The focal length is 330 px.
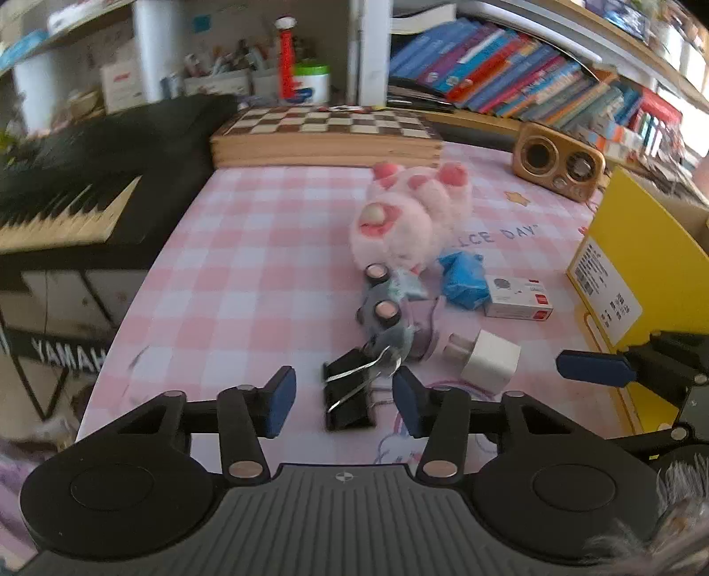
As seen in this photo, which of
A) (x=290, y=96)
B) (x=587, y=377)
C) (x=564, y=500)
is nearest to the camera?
(x=564, y=500)

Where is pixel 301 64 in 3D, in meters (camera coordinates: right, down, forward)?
(-0.076, -0.427, 0.502)

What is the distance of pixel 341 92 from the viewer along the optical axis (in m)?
0.552

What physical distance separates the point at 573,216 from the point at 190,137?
0.516 m

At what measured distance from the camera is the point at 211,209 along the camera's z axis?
318mm

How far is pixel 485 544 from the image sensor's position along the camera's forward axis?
0.126 ft

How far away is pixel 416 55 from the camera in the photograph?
1.522ft

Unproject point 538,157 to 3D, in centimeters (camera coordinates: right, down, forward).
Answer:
(27.5, -19.2, 37.8)

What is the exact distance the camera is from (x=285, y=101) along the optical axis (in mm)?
483

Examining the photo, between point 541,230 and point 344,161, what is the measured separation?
24.6 centimetres

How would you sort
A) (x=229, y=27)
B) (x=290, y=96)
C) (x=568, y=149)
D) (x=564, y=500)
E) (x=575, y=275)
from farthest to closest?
(x=229, y=27) → (x=290, y=96) → (x=568, y=149) → (x=575, y=275) → (x=564, y=500)

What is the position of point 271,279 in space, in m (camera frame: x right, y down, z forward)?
(-0.054, -0.012, 0.248)

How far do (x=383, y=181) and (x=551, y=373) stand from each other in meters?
0.187

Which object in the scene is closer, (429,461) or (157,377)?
(429,461)

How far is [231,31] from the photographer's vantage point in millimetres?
551

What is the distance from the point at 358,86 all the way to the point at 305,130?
167mm

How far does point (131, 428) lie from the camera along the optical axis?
0.071 meters

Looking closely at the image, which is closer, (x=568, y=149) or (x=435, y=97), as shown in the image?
(x=568, y=149)

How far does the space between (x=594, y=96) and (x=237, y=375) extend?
810mm

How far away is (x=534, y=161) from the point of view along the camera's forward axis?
384 millimetres

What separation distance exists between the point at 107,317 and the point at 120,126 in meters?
0.757

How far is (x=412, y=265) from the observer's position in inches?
8.55

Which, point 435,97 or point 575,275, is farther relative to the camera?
point 435,97
